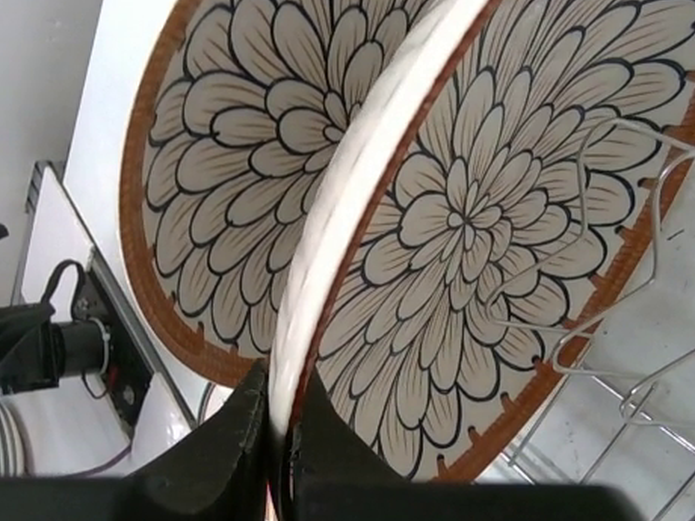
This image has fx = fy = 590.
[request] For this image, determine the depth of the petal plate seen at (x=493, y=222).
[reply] ~0.189 meters.
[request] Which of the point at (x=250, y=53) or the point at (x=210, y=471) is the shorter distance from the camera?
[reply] The point at (x=210, y=471).
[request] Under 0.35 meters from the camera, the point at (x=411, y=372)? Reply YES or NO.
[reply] YES.
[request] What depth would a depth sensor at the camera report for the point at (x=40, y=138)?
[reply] ~0.814 meters.
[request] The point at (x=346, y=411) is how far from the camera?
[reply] ~0.185 meters.
